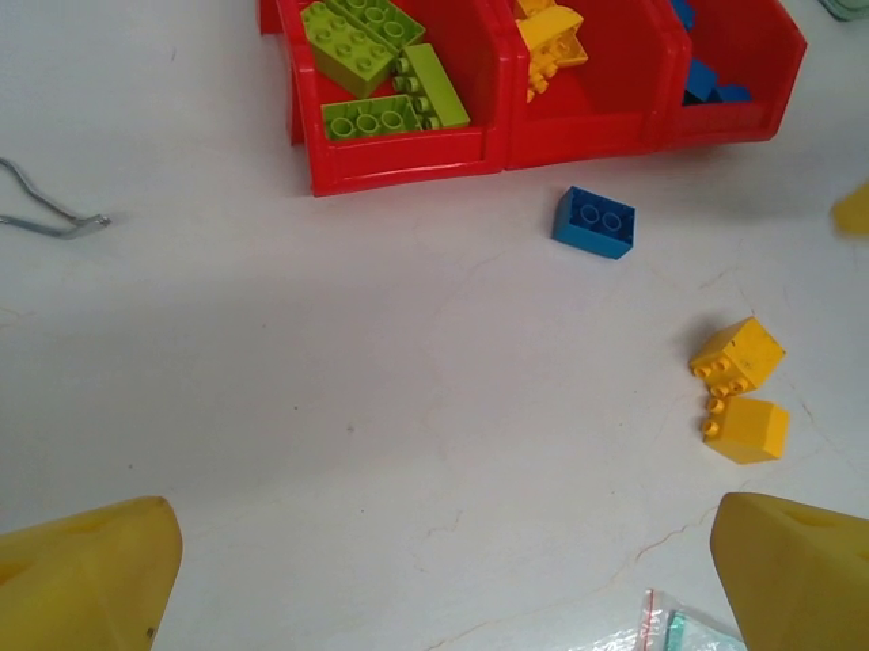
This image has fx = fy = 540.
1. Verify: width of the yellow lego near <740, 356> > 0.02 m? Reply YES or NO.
YES
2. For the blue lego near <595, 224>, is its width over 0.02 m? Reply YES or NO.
YES
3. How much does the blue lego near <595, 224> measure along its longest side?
0.052 m
